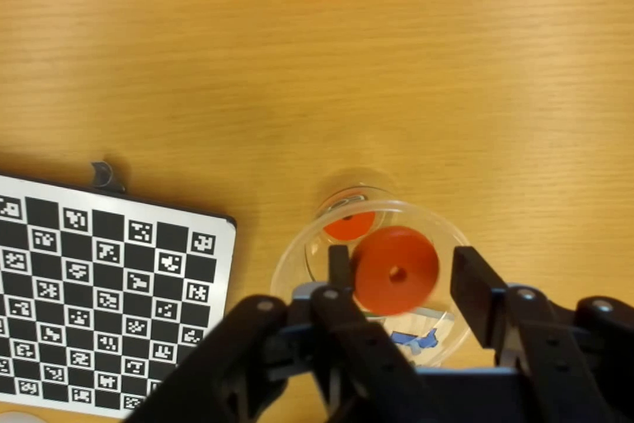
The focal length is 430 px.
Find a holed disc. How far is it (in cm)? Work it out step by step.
Pixel: (393, 253)
Edge pixels: (394, 226), (398, 315)
Size in pixels = √((398 - 394)² + (315 - 226)²) = 89 px
Real size ≈ 3.7 cm
Distance = focal length · real size / size in pixels = 430 · 3.7 / 89 = 17.9 cm
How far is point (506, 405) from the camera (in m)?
0.086
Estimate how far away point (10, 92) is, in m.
0.262
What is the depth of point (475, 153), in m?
0.282
